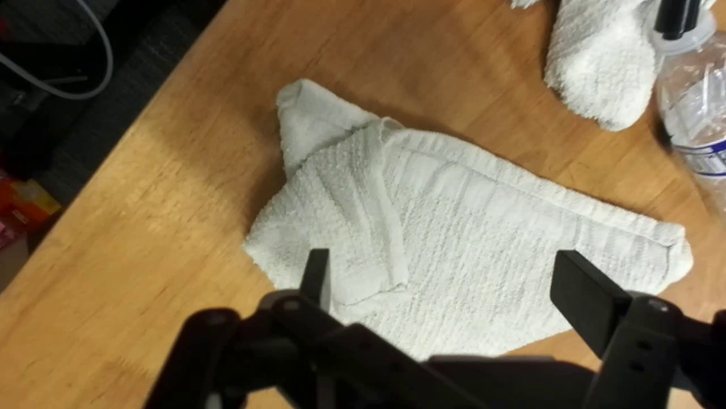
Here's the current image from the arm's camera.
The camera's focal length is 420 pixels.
Prompt: Compute the depth of the point at (270, 379) in camera coordinates. Report lengths in metres. Number only.
Response: 0.116

Prompt: For this photo, is the point at (490, 57) or the point at (62, 163) closer to the camera?
Response: point at (490, 57)

Prompt: In this picture, how far from the camera is the point at (484, 158)? Report lengths in metres. Number only.
Response: 0.255

